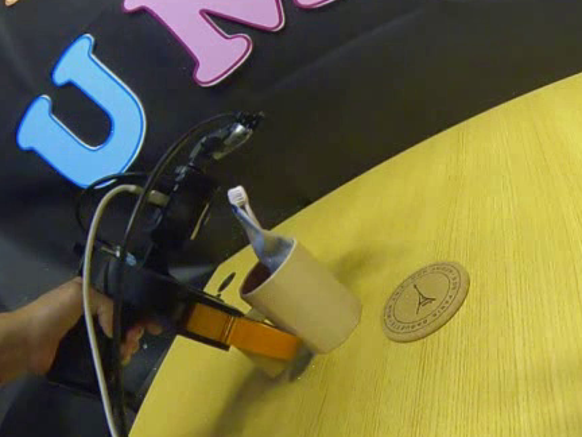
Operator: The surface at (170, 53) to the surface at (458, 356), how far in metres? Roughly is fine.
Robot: 0.71 m.
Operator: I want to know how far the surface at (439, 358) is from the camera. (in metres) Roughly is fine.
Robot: 0.28 m.
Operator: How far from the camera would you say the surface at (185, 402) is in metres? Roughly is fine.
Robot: 0.62 m.
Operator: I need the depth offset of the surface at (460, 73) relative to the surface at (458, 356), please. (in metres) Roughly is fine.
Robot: 0.36 m.
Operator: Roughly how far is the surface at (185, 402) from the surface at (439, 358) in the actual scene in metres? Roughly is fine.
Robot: 0.49 m.
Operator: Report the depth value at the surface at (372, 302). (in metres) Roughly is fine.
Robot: 0.41 m.
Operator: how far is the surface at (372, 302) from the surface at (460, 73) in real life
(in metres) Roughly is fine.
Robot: 0.45 m.
